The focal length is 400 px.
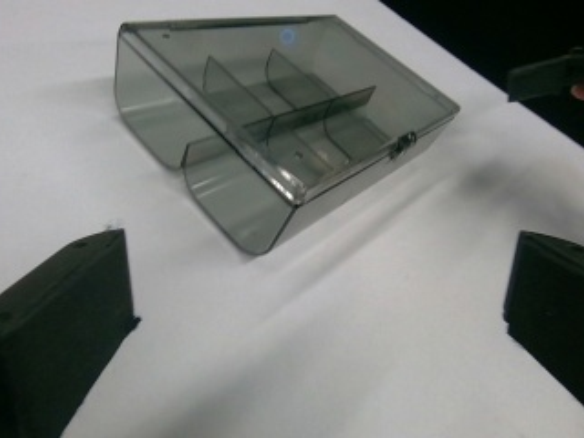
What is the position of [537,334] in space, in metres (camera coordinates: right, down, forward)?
(0.047, 0.022, 0.076)

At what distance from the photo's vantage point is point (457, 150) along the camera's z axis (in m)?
0.35

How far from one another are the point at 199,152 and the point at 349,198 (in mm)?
96

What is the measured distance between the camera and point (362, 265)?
0.692 feet

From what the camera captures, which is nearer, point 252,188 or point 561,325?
point 561,325

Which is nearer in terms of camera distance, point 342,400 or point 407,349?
point 342,400

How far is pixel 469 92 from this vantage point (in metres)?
0.47

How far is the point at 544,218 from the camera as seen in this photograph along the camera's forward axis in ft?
1.09

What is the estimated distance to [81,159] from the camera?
184 millimetres

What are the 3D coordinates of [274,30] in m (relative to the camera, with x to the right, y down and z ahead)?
(-0.012, -0.128, 0.265)

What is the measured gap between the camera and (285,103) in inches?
11.35

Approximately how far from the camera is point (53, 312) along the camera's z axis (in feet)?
0.20

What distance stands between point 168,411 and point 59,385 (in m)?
0.08

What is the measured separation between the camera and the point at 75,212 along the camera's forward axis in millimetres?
165

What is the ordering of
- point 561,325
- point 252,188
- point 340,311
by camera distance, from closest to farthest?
point 561,325
point 252,188
point 340,311

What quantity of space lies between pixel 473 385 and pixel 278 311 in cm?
10.1

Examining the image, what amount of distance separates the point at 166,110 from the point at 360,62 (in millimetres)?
177

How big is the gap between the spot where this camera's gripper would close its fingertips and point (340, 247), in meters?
0.10

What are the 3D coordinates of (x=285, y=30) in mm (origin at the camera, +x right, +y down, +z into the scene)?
(-5, -132, 274)

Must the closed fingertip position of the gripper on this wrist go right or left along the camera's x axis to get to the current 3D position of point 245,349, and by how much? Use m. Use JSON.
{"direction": "left", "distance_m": 0.026}

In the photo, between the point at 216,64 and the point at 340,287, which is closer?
the point at 340,287

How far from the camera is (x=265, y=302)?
0.17m

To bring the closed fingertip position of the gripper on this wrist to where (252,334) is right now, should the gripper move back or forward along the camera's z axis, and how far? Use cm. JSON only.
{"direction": "forward", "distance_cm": 4.8}

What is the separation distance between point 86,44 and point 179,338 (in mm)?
203

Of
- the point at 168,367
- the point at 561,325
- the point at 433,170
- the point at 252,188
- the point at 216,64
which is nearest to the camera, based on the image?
the point at 561,325

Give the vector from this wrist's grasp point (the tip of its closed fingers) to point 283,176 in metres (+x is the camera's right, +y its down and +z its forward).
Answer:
(-0.011, -0.023, 0.043)

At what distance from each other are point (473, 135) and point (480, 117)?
0.181 ft
